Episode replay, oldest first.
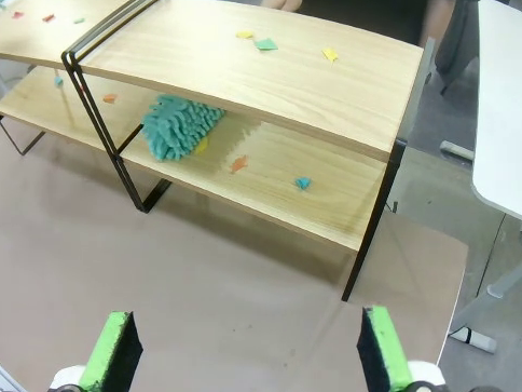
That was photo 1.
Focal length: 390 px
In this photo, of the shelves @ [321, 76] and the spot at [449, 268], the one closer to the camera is the shelves @ [321, 76].
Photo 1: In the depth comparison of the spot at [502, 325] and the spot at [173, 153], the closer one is the spot at [173, 153].
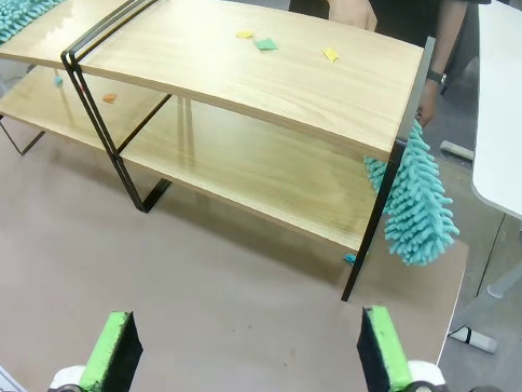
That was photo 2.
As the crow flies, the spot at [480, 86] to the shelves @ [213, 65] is eighty-five centimetres.
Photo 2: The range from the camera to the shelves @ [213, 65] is forty-two centimetres.
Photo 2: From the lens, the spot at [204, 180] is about fifty-six centimetres away.
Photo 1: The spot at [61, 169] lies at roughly eighty centimetres from the camera.
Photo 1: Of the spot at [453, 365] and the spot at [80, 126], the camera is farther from the spot at [453, 365].
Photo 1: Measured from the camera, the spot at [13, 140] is eighty-seven centimetres away.
